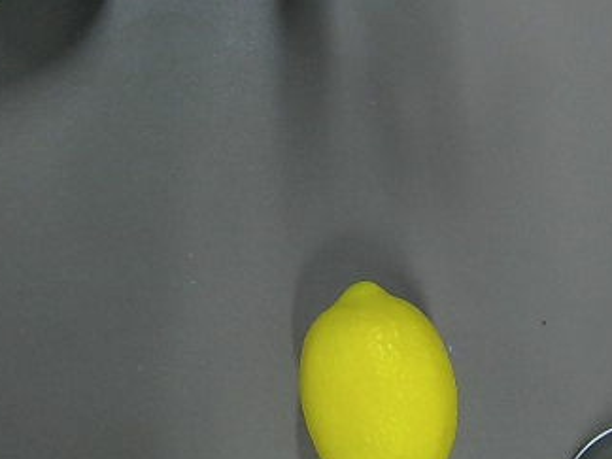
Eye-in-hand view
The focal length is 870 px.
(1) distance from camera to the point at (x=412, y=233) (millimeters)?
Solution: about 404mm
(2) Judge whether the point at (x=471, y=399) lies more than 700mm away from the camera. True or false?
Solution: false
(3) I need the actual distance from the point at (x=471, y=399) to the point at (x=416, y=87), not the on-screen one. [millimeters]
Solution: about 148mm
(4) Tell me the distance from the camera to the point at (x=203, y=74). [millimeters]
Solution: about 408mm
